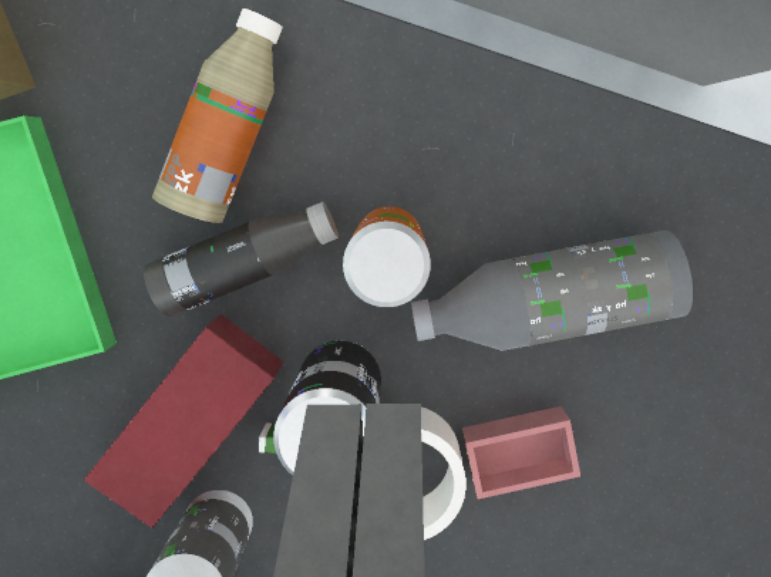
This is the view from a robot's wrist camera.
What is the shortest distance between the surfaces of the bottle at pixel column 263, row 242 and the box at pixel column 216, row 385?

~1.5 cm

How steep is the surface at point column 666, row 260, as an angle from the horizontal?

~31°

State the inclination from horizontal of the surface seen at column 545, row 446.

~0°

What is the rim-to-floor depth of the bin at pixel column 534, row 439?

~2.5 cm

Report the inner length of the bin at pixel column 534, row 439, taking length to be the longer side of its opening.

~7.5 cm

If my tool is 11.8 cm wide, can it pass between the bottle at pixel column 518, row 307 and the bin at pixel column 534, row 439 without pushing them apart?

no

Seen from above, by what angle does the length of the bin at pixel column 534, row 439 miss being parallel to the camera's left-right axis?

~12°

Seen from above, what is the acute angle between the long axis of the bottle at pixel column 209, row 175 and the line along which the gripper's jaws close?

~67°

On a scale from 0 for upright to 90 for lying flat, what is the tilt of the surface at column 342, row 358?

~0°

